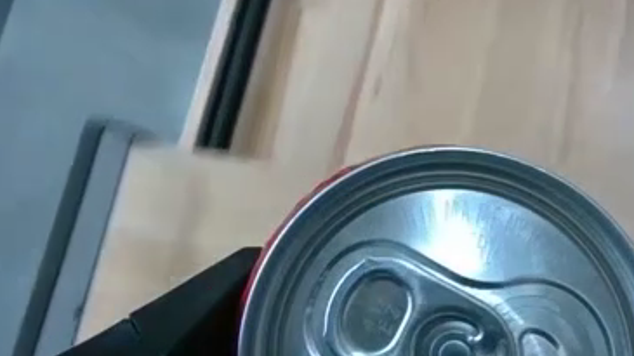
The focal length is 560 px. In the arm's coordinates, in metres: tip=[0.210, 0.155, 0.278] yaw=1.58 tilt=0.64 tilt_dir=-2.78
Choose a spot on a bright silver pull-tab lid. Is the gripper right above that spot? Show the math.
Bright silver pull-tab lid: at (457, 327)
Spot straight below the gripper: (434, 274)
Error right in the picture ≈ 0.008 m
Error up in the picture ≈ -0.009 m
Picture right, in the arm's axes = (cos(yaw), sin(yaw)) = (cos(1.58), sin(1.58)) = (-0.009, 1.000)
Picture up, in the arm's axes = (-sin(yaw), cos(yaw)) = (-1.000, -0.009)
Move = error right × picture right + error up × picture up = 0.008 × (-0.009, 1.000) + (-0.009) × (-1.000, -0.009) = (0.009, 0.008) m
New position = tip + move = (0.210, 0.155) + (0.009, 0.008) = (0.219, 0.163) m
Length of the move = √(0.009² + 0.008²) = 0.012 m
Lined up (within 0.02 m)? 0.012 < 0.02, so yes
